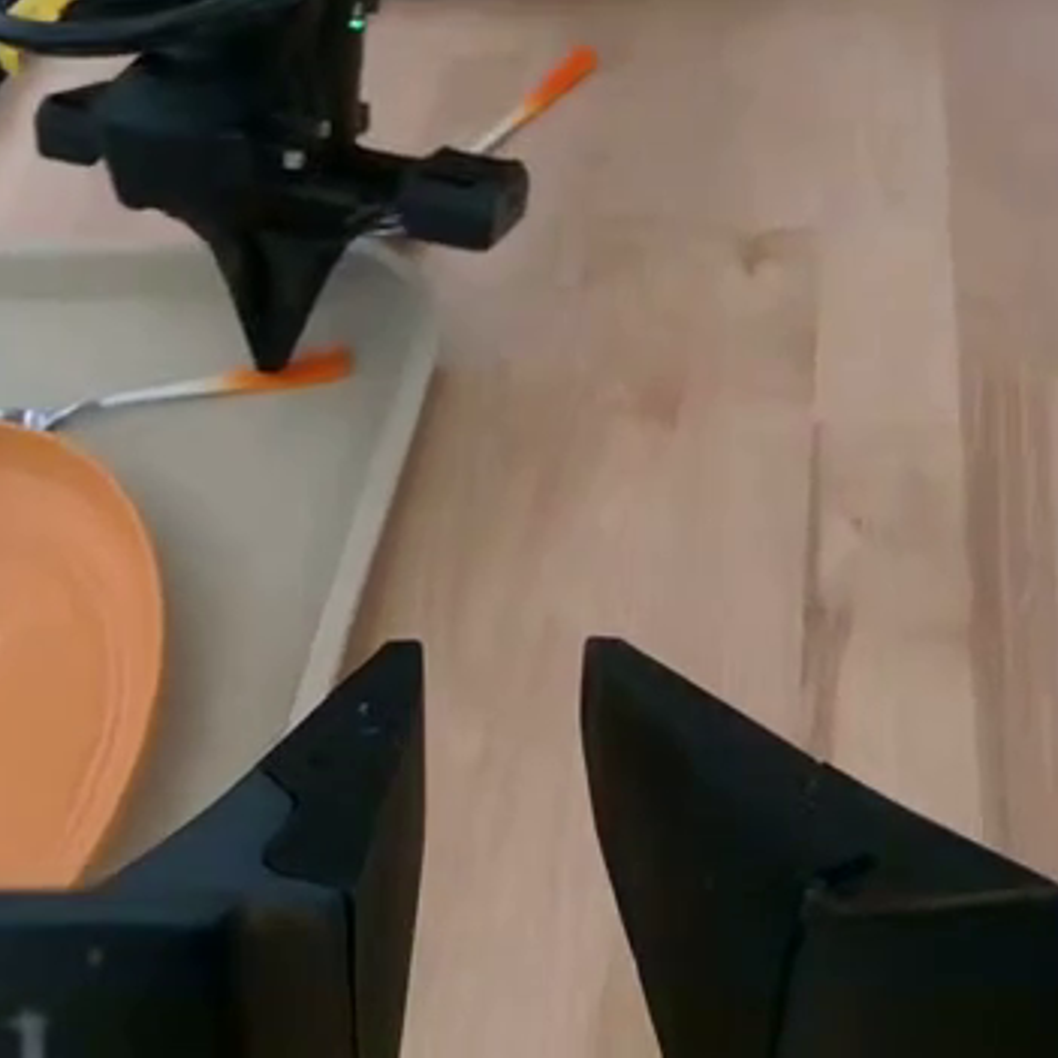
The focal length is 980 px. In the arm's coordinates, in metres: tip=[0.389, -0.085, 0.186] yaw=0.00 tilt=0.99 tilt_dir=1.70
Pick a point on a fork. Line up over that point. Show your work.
Fork: pixel (321, 366)
Where the gripper would land: (592, 1005)
Offset right in the picture: about -0.086 m
Offset up in the picture: about 0.245 m
Picture right, in the arm's axes = (cos(yaw), sin(yaw)) = (cos(0.00), sin(0.00)) = (1.000, 0.000)
Picture up, in the arm's axes = (-sin(yaw), cos(yaw)) = (0.000, 1.000)
Move = offset right * picture right + offset up * picture up = -0.086 * (1.000, 0.000) + 0.245 * (0.000, 1.000) = (-0.086, 0.245) m
Goal = tip + move = (0.389, -0.085) + (-0.086, 0.245) = (0.303, 0.160) m
Distance to move = sqrt((-0.086)^2 + 0.245^2) = 0.260 m
Already lined up (within 0.02 m)? 0.260 >= 0.02, so no
